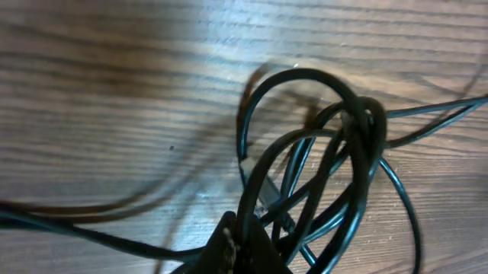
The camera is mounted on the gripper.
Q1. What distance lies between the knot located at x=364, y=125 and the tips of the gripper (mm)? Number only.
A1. 66

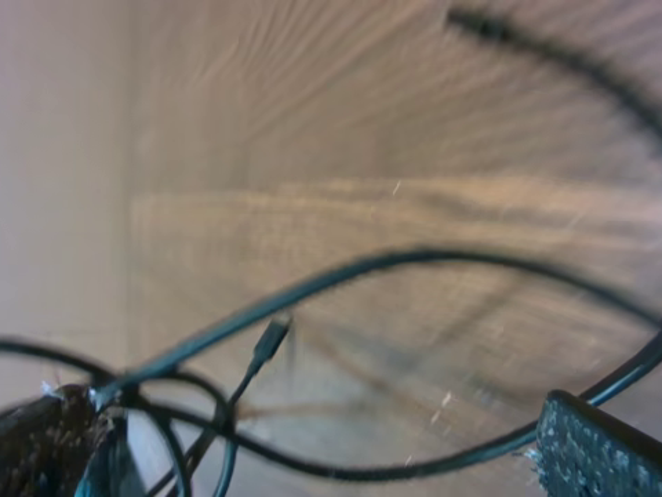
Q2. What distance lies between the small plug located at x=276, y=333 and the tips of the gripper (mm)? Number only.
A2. 200

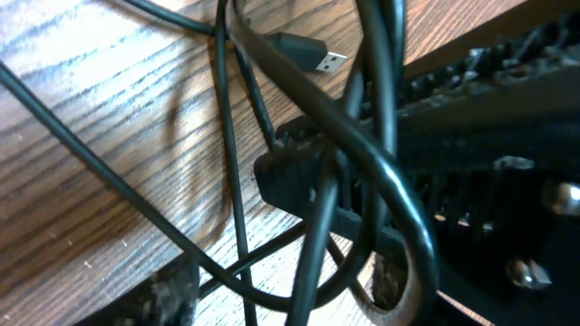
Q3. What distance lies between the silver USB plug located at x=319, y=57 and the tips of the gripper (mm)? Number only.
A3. 93

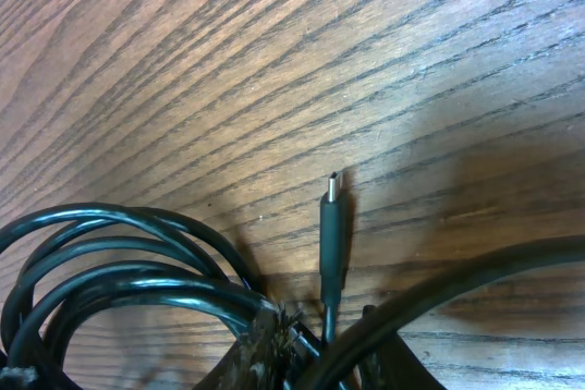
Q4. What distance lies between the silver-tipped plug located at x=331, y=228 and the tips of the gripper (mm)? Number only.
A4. 27

